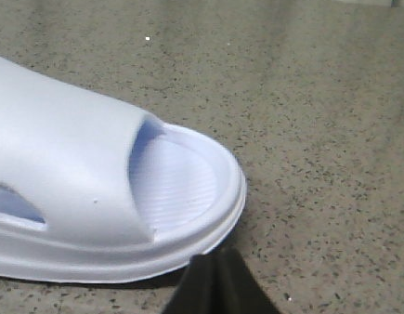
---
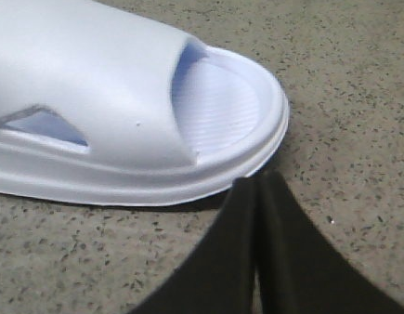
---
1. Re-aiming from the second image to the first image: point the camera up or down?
up
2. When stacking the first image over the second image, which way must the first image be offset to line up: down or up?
up
